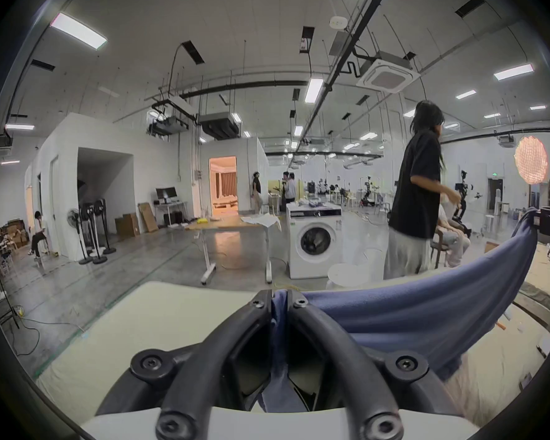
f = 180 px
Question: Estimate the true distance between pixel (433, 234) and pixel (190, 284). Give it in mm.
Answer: 2404mm

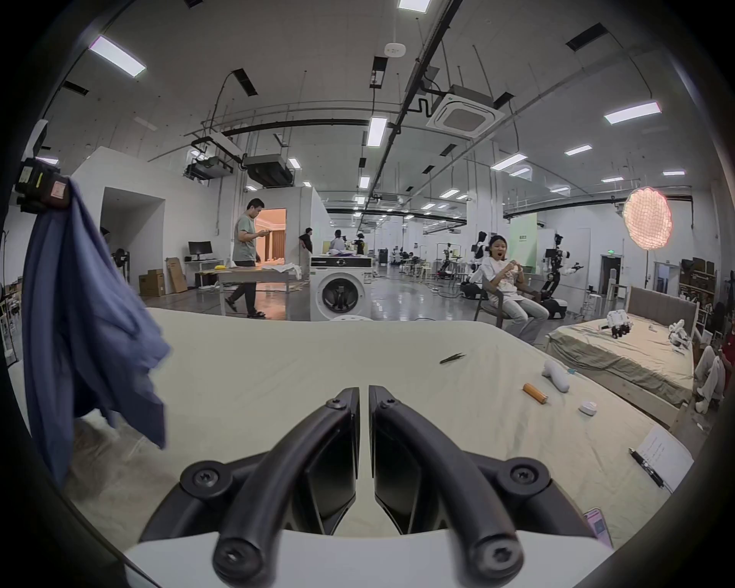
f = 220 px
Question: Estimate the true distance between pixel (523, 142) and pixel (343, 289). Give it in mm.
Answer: 7755mm

